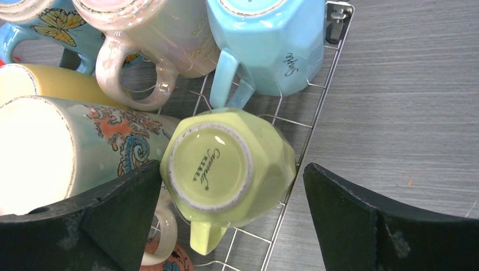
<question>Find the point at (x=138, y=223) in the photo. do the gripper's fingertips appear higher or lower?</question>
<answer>higher</answer>
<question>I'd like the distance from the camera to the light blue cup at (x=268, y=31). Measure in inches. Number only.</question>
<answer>5.1</answer>
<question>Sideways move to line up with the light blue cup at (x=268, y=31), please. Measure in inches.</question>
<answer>right 0.8</answer>
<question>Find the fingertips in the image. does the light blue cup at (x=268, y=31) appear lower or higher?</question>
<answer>higher</answer>
